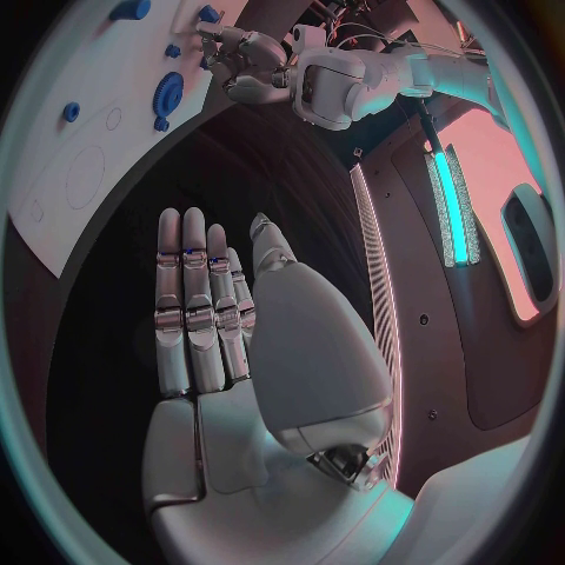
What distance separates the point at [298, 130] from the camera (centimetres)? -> 153 cm
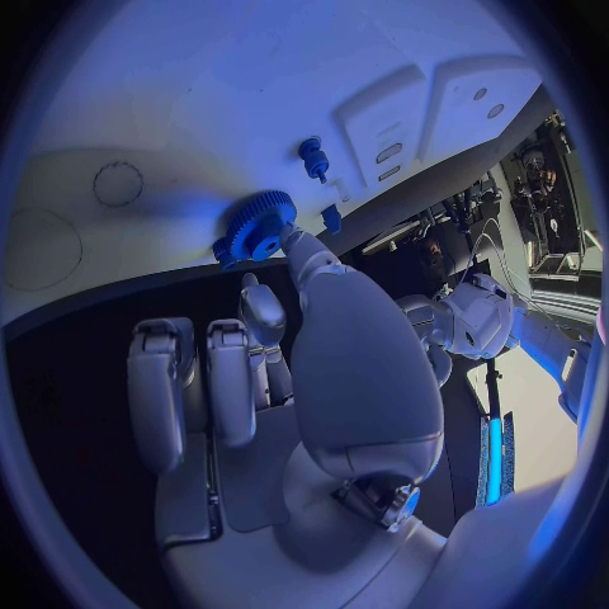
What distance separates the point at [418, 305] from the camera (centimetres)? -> 21 cm
